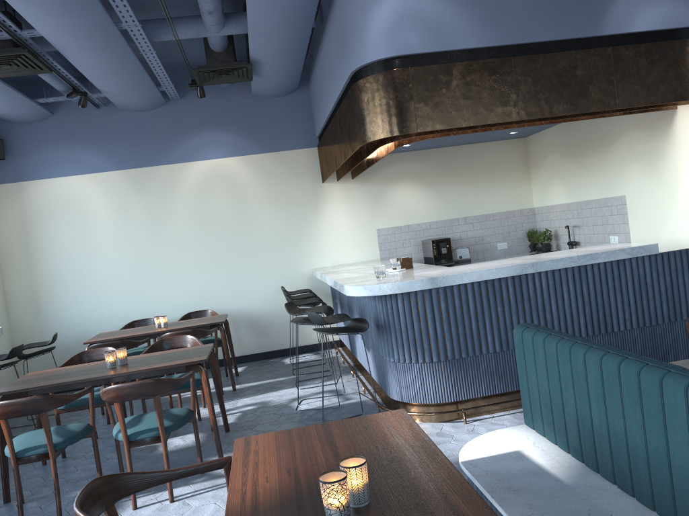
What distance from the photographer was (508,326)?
449 centimetres

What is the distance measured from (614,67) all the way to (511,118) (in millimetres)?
976

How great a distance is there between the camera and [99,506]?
202 cm

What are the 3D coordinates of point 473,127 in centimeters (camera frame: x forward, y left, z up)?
(485, -105, 106)

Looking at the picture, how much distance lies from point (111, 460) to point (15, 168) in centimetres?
443

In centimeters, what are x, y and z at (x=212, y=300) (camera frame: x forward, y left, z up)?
(773, 171, -55)

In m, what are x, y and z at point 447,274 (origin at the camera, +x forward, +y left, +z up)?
(4.43, -0.77, -0.12)

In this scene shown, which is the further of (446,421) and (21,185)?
(21,185)

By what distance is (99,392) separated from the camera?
4916 millimetres

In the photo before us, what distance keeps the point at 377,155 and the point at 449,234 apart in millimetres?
2372

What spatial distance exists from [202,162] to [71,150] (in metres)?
1.61

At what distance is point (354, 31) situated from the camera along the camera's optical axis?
472cm

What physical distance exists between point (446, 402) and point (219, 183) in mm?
4514

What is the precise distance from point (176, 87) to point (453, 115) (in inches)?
172

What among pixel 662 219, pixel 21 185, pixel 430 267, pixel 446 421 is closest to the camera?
pixel 446 421

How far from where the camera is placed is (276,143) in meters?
7.80

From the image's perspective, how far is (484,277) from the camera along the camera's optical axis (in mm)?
4425

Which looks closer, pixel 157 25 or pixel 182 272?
pixel 157 25

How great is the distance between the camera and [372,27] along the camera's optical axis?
459 cm

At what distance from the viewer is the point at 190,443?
481cm

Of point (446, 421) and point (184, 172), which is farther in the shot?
point (184, 172)

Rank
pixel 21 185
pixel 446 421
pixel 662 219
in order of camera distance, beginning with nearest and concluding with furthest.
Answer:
pixel 446 421 → pixel 662 219 → pixel 21 185

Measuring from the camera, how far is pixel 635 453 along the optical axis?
79.9 inches
